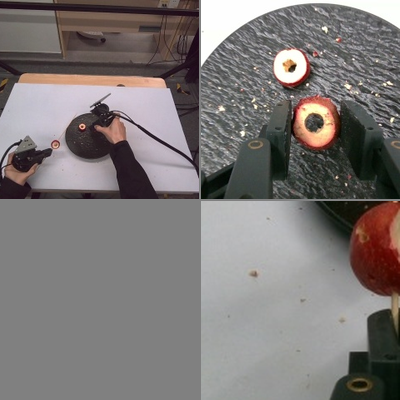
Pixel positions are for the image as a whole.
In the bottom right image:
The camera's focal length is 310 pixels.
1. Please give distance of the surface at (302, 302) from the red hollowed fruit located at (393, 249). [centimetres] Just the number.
9.4
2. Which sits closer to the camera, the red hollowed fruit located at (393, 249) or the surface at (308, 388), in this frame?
red hollowed fruit located at (393, 249)
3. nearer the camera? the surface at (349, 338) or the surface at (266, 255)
surface at (349, 338)
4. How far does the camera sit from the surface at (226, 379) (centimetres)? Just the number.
14.3
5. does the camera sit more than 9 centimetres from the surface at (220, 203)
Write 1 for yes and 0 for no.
1
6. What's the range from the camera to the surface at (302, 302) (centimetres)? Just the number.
16.7
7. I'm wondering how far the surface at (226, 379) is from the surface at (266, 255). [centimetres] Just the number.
7.7
